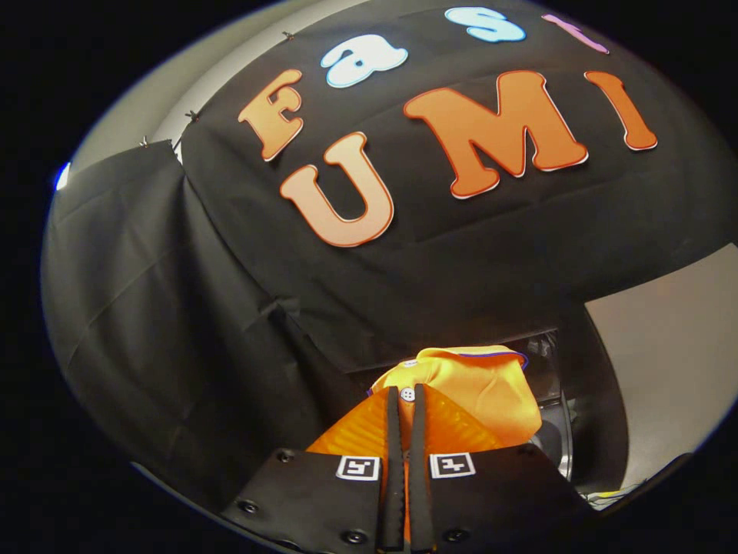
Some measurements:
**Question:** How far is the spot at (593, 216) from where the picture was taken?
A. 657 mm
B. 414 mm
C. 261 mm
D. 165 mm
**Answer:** B

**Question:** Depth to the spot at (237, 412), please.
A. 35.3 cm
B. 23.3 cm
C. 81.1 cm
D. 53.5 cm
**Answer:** D

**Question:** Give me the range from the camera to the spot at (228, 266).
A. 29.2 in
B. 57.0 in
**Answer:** A

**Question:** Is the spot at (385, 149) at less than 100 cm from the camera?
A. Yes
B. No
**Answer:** A

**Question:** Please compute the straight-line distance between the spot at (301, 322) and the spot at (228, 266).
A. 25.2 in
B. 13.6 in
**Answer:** B

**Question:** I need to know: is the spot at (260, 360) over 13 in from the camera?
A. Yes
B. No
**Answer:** A

